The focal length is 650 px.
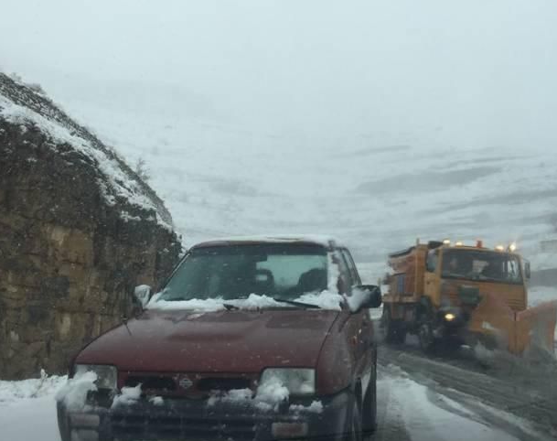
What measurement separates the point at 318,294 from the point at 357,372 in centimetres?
66

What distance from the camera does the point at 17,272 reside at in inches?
319

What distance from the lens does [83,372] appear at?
4018mm

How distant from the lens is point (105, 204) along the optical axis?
10090 mm

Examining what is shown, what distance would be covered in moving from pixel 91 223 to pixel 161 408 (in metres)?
6.44

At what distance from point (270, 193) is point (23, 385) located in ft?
90.6

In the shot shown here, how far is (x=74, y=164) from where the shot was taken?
9469 millimetres

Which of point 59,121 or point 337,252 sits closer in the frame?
point 337,252

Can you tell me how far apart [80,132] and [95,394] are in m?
9.94

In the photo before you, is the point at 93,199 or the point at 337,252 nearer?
the point at 337,252

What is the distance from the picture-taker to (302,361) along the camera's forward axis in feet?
12.2

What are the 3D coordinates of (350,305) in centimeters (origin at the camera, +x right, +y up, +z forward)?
(55, -64, 494)

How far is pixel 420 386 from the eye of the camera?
953 centimetres

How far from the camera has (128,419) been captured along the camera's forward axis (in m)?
3.75

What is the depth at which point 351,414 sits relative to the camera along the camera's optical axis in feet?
13.4

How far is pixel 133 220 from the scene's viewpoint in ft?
36.7

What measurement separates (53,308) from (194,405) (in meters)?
5.60

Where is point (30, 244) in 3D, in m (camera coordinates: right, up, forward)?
(-3.19, -0.31, 8.34)

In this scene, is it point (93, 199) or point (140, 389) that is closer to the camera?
point (140, 389)

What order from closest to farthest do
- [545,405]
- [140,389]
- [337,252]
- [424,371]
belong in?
[140,389]
[337,252]
[545,405]
[424,371]

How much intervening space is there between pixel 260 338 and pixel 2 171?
5.37m

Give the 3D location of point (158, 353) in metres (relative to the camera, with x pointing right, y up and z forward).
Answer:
(-0.72, -0.80, 3.90)

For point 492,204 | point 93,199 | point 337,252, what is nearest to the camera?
point 337,252
